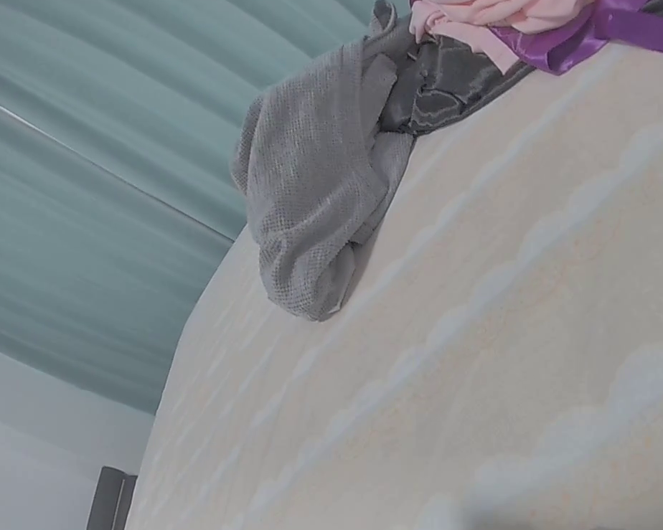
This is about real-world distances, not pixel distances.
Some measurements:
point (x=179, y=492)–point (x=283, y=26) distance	140.3 centimetres
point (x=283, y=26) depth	127.3 centimetres
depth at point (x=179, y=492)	44.5 centimetres
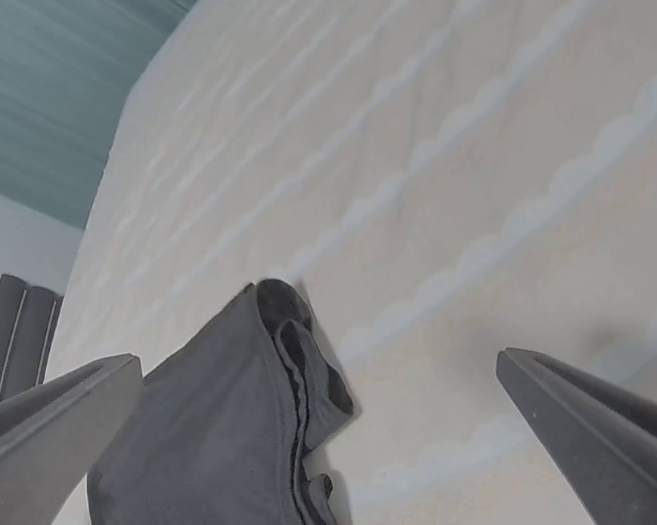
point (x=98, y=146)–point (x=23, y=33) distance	70.6 centimetres
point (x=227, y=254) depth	35.7 centimetres
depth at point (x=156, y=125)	74.3 centimetres
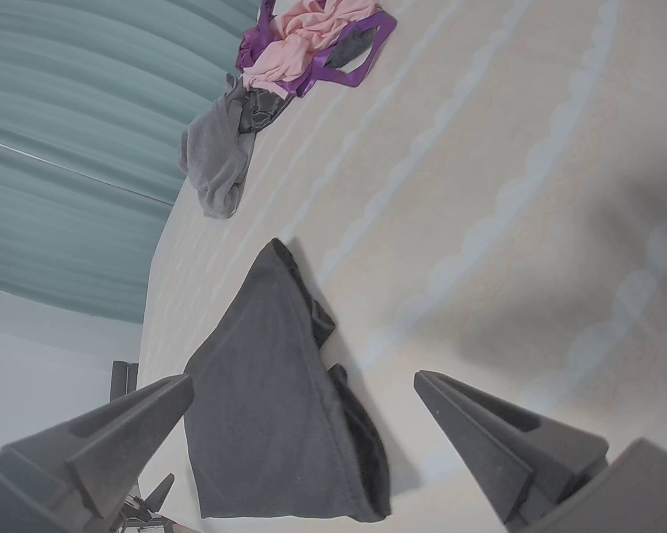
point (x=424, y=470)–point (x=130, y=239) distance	219.0 centimetres
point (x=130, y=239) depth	151.4 centimetres
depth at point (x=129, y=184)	124.7 centimetres
